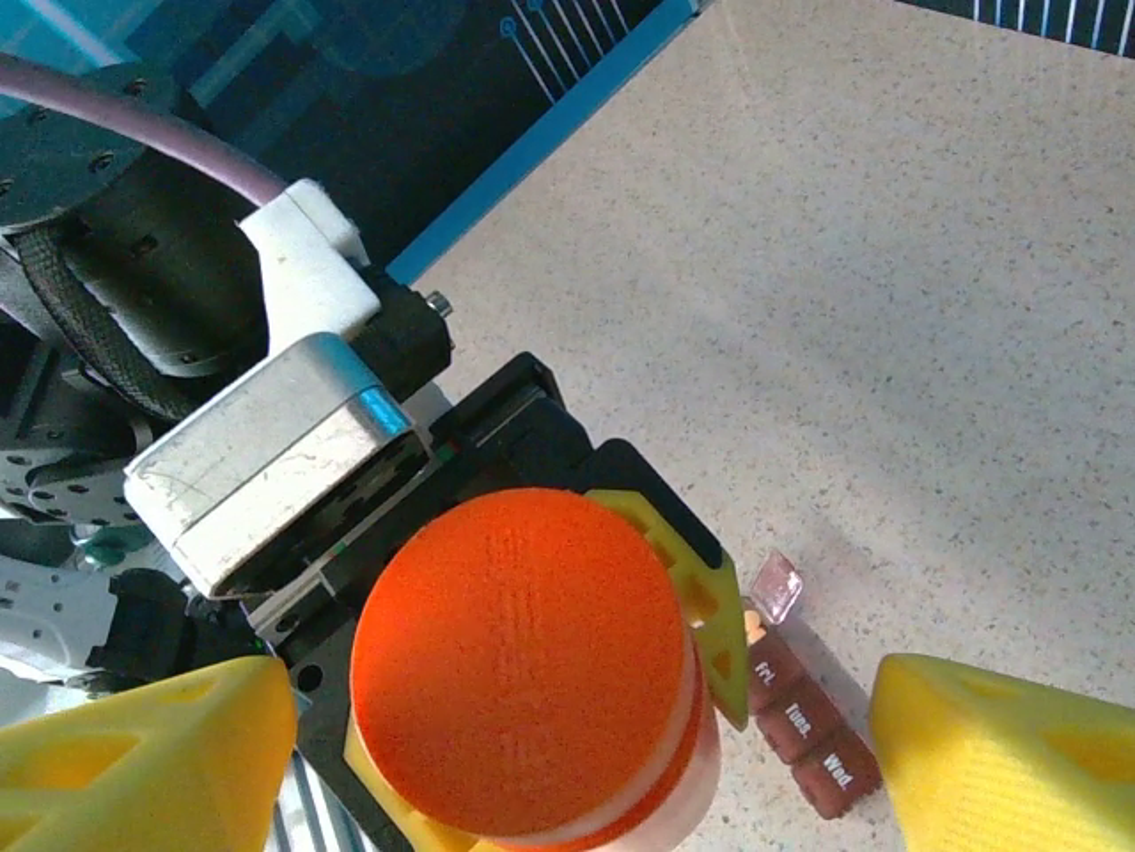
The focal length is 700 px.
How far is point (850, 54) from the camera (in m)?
0.57
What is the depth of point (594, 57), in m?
0.76
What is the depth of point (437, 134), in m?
0.72
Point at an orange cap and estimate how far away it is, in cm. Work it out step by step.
Pixel: (522, 634)
Opposite edges: (364, 739), (671, 586)
Apparent span = √((671 - 364)² + (739 - 586)²) = 343 px
Physical span ≈ 4.1 cm
Distance from the camera = focal length × physical span / apparent span = 700 × 4.1 / 343 = 8.4 cm
